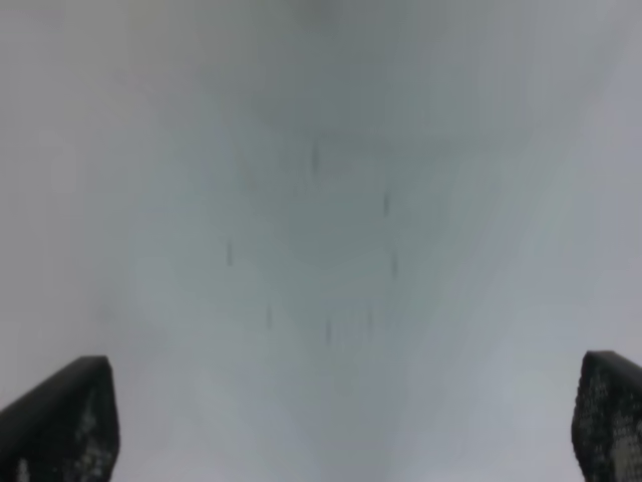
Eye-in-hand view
How far away does the point at (317,388) sit from the point where this was shot (meters)? Number only. Answer: 0.297
How far into the scene is the point at (624,66), counting from the camera (meters)? Number only. Answer: 0.251
Between the point at (580,108) and the point at (197,90), what's the distance (meters)? Number only. Answer: 0.164
Not the pixel distance, the real one: how far is the point at (317,388) from the point at (624,66) (meters)? Number only. Answer: 0.196
Distance of the point at (436,407) from the lens (meters)? Number only. Answer: 0.294
Give me the range from the camera to the point at (580,108). I need it in meters. Number only. Answer: 0.256
What's the distance from my viewpoint to the point at (228,117) (meters)? Number only. Answer: 0.268
